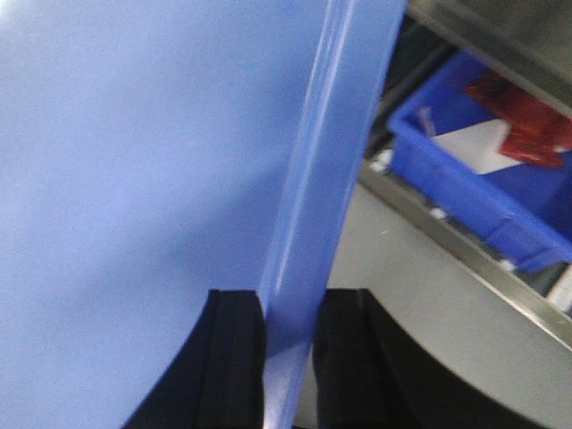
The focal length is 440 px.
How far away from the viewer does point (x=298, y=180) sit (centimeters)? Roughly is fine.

approx. 12 cm

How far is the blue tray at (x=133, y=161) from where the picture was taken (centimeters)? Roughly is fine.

approx. 20 cm

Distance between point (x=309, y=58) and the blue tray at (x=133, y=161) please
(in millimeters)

approx. 94 mm

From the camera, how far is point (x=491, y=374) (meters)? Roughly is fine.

approx. 0.98 m

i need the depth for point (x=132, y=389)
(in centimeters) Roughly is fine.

approx. 19 cm

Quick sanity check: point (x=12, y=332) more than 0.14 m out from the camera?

yep

